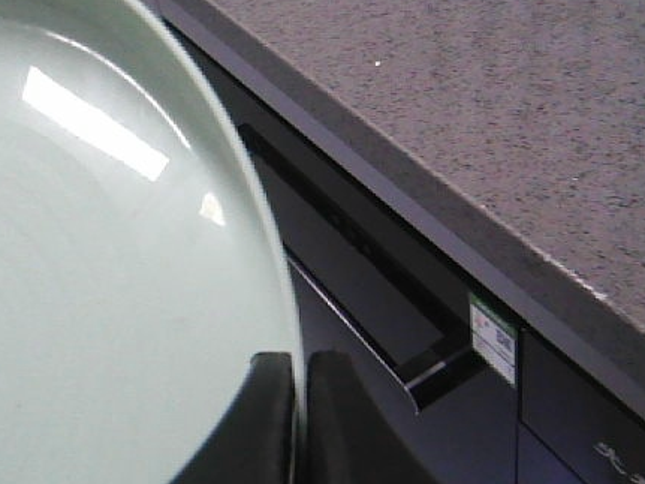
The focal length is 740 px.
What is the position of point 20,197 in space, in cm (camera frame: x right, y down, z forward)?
(-6.4, -1.0, 15.7)

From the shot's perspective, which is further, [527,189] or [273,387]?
[527,189]

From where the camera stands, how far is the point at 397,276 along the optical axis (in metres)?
0.605

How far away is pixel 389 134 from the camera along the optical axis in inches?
18.85

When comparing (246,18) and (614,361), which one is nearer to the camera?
(614,361)

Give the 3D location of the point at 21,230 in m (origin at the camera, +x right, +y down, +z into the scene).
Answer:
(-0.064, -0.003, 0.156)

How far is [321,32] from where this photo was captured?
23.09 inches

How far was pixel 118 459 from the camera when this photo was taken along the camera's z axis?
0.146 meters

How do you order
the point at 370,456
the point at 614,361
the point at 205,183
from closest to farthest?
1. the point at 370,456
2. the point at 205,183
3. the point at 614,361

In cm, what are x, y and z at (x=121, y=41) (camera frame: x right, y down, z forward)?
(-4.1, -4.1, 14.9)

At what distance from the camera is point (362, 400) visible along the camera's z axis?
100mm

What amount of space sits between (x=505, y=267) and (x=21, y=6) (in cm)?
32.4

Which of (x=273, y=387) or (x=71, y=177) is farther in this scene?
(x=71, y=177)

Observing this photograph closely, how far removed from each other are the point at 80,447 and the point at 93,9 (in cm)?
8.7

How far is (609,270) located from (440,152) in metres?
0.129

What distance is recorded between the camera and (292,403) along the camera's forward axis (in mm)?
99

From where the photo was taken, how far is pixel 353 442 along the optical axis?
0.089 metres

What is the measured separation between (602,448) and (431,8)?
13.53 inches

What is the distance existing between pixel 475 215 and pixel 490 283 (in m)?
0.051

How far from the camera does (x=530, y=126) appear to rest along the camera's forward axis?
46.1cm

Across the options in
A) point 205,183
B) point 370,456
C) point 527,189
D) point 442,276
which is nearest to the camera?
point 370,456

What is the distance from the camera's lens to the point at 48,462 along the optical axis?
0.148m

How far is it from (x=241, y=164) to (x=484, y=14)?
0.471m
